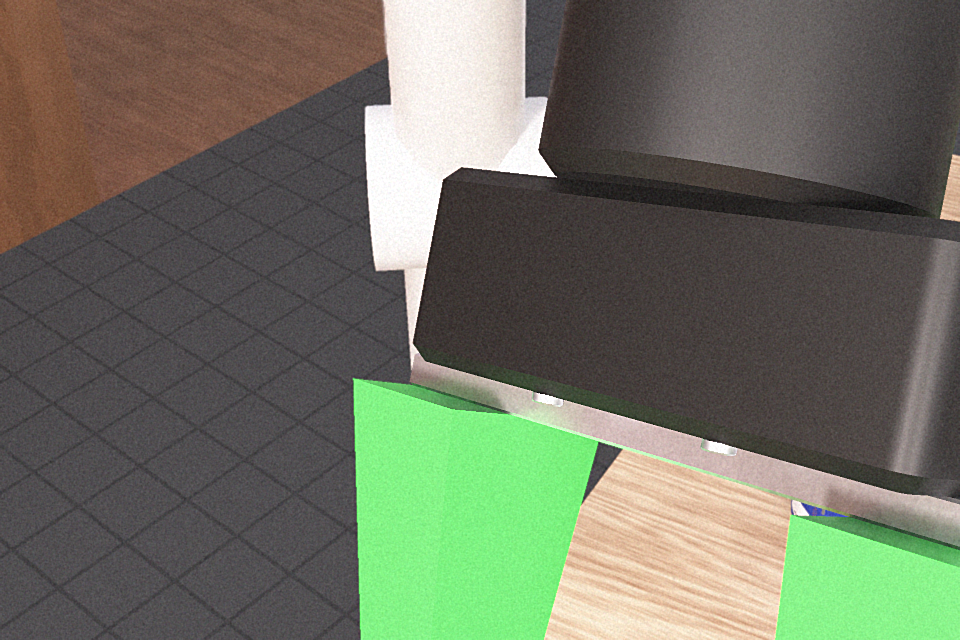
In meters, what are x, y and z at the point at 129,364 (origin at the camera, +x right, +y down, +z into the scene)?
(-0.160, 0.020, 0.647)

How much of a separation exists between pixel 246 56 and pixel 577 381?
2.520m

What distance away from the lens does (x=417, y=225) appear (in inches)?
18.22

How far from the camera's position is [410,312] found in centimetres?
51.0

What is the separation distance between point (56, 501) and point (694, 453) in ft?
1.405

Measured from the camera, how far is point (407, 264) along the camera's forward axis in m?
0.480

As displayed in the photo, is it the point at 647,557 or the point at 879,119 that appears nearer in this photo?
the point at 879,119

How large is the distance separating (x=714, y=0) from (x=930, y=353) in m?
0.054

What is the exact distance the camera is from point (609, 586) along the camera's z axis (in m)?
0.533

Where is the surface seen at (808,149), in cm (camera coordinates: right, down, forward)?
(4.2, -2.2, 18.2)

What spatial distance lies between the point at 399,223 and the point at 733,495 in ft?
0.643

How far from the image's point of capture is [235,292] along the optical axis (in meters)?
0.690

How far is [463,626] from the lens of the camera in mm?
235

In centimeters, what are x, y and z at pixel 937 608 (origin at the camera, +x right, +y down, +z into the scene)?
(5.2, 3.3, 16.1)

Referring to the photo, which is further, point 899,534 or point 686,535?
point 686,535

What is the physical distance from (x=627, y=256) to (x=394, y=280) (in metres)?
0.497

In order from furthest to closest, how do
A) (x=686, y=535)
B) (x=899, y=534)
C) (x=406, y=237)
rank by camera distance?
(x=686, y=535), (x=406, y=237), (x=899, y=534)

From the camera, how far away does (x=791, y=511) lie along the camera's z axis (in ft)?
1.816

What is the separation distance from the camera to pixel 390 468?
9.41 inches

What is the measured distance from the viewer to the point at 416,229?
46.3cm

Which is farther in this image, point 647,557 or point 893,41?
point 647,557

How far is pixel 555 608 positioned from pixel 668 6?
0.370 metres

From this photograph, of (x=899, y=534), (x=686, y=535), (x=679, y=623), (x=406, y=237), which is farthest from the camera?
(x=686, y=535)
